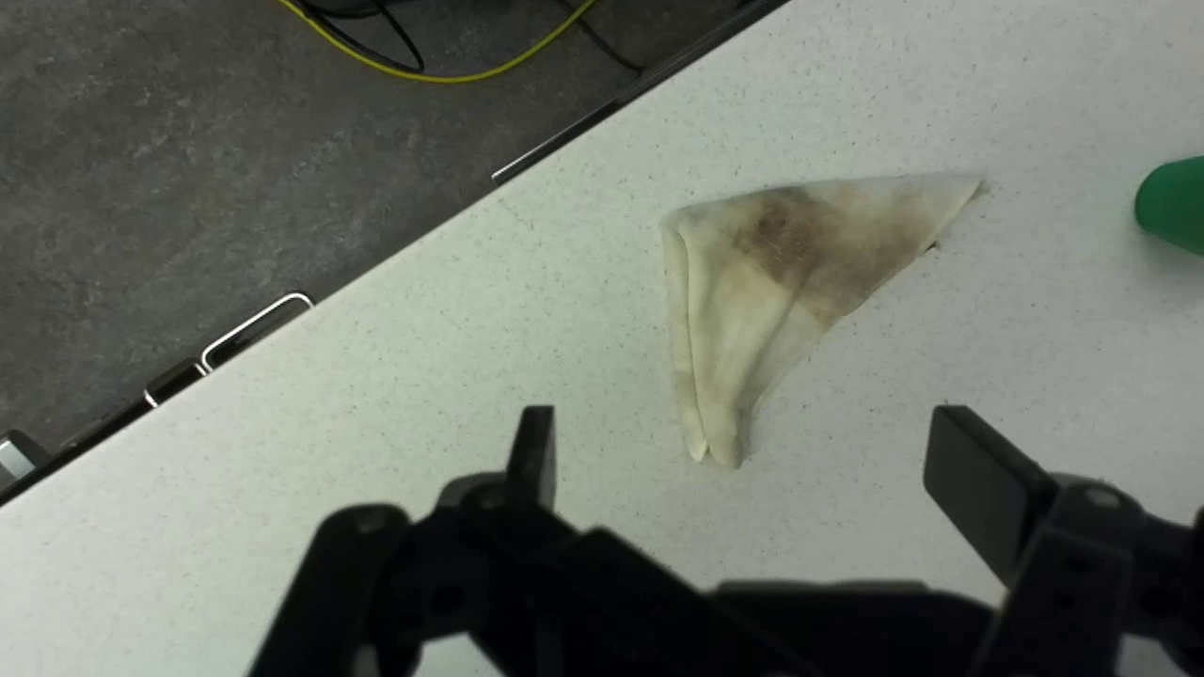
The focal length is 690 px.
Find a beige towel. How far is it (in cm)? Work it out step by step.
Position in the image: (771, 263)
Opposite edges: (704, 202), (839, 320)
Span in the image = √((839 − 704)² + (320 − 202)²) = 179 px
True span ≈ 12.9 cm
Depth = focal length × true span / span in the image = 690 × 12.9 / 179 = 49.7 cm
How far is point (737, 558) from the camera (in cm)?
54.9
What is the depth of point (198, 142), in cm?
129.5
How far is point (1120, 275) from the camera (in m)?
0.501
